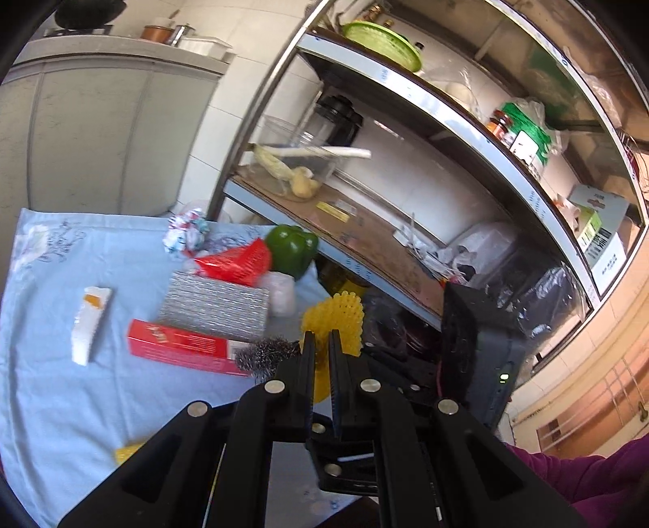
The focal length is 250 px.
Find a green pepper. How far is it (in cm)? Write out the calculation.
Position in the image: (294, 248)
Endpoints: (265, 238), (311, 261)
Apparent size = √((311 - 265)² + (261 - 238)²) = 51 px
True size ≈ 8.0 cm
Depth = focal length × true size / apparent size = 250 × 8.0 / 51 = 39.2 cm
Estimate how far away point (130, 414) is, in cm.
14.9
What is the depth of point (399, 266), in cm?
61.1
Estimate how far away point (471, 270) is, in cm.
73.8
